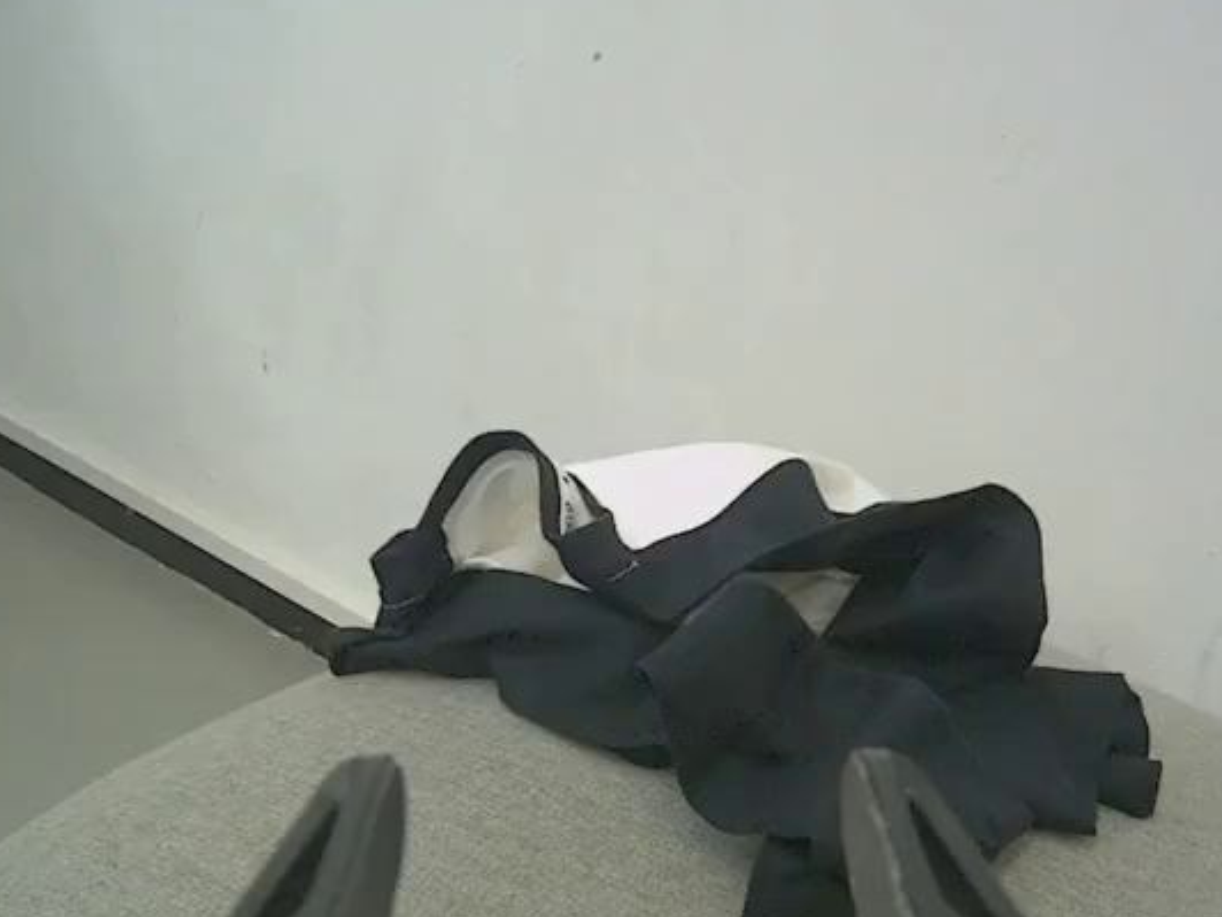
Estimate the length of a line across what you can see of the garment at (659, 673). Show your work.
True size ≈ 29.7 cm
Edges: (376, 625), (1146, 756)
Size in pixels = √((1146 − 376)² + (756 − 625)²) = 781 px
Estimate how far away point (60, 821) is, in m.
0.369
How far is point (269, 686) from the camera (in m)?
1.090
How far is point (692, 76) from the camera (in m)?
0.743
